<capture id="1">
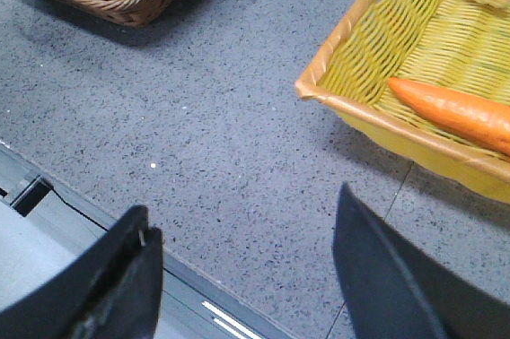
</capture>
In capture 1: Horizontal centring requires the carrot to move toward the left.
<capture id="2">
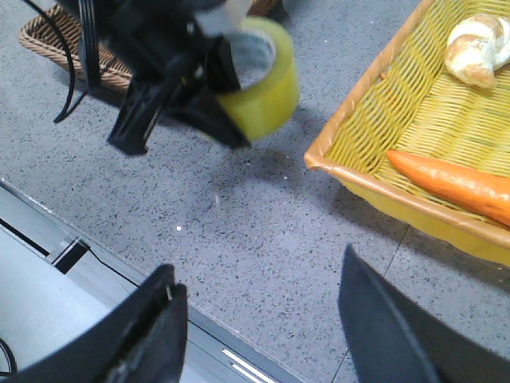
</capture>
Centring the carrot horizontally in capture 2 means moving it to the left.
